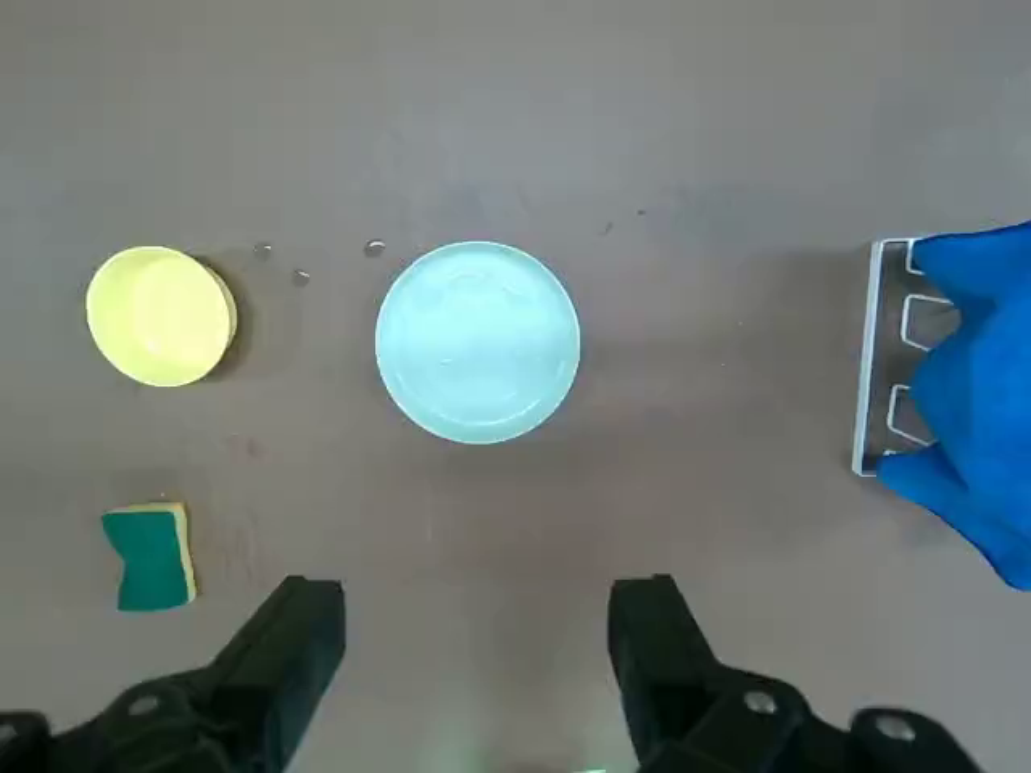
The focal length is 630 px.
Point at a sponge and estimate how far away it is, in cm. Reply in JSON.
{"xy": [150, 556], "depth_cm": 59.8}
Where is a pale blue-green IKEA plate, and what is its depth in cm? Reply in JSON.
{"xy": [479, 338], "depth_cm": 57.5}
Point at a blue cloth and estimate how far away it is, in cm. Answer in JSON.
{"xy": [967, 388], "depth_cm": 45.1}
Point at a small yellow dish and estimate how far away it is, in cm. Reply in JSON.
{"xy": [158, 314], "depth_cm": 55.6}
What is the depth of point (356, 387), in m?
0.585
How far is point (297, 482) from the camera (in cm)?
60.5
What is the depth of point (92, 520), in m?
0.608
